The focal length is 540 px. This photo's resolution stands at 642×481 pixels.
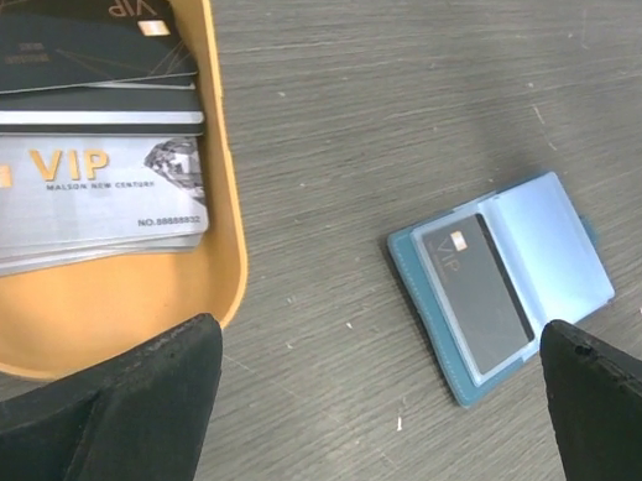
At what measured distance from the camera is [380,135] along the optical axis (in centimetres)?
32.0

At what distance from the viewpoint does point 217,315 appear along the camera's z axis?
0.713 ft

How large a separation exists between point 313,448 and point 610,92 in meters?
0.392

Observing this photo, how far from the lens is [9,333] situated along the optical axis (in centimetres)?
21.4

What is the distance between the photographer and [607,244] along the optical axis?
0.382 metres

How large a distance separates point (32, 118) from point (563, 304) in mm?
296

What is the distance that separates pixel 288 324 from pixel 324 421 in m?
0.050

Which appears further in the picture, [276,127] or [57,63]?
[276,127]

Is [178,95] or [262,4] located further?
[262,4]

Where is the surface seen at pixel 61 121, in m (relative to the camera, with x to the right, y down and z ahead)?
(-0.098, -0.045, 0.220)

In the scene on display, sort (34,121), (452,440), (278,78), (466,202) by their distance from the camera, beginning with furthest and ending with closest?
(466,202) > (278,78) > (452,440) > (34,121)

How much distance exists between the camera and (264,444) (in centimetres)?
24.1

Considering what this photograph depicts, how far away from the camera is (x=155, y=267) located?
0.240 meters

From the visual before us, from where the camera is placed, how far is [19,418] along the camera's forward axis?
8.3cm

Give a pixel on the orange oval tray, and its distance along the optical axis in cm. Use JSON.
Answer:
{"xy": [51, 349], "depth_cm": 21.7}

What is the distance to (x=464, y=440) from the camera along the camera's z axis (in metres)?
0.283

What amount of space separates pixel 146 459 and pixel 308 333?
16.3 centimetres

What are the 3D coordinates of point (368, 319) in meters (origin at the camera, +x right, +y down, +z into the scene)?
(0.026, 0.042, 0.281)
